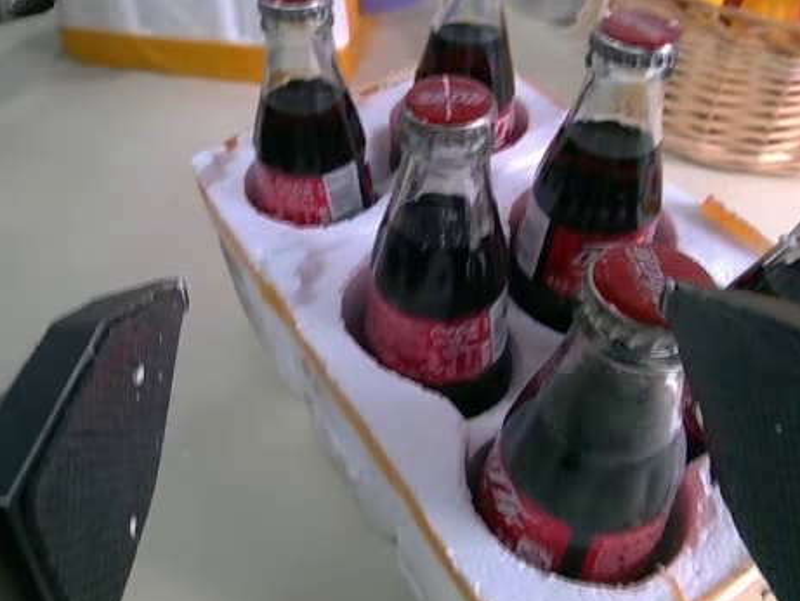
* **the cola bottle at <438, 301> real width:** 41 millimetres.
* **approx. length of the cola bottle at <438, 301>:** 99 millimetres.
